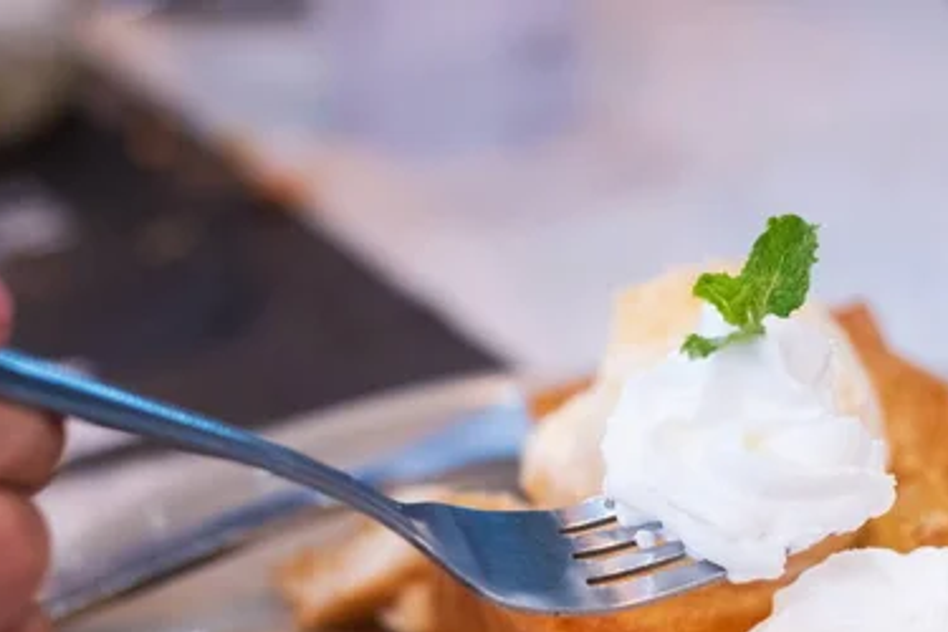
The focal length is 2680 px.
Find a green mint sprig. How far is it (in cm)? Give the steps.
Location: (759, 284)
Opposite edges: (691, 357), (815, 226)
Span in the image = √((815 - 691)² + (357 - 226)²) = 180 px
Real span ≈ 2.7 cm
Distance from the camera = focal length · real span / span in the image = 2680 · 2.7 / 180 = 40.2 cm
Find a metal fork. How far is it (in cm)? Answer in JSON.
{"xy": [436, 529], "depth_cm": 40.5}
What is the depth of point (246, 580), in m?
0.490
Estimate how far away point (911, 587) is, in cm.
38.6
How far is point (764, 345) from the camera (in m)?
0.403
